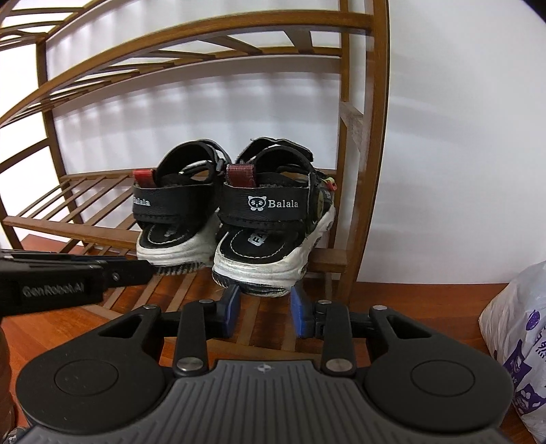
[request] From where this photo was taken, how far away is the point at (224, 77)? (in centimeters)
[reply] 34.7 cm from the camera.
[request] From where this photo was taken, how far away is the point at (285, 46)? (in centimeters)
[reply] 29.3 cm from the camera.
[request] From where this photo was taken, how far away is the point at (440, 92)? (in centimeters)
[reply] 29.0 cm from the camera.
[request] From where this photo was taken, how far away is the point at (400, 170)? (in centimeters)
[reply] 38.0 cm from the camera.
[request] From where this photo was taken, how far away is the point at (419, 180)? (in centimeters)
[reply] 38.1 cm from the camera.
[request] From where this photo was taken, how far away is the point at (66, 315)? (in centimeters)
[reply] 44.0 cm from the camera.
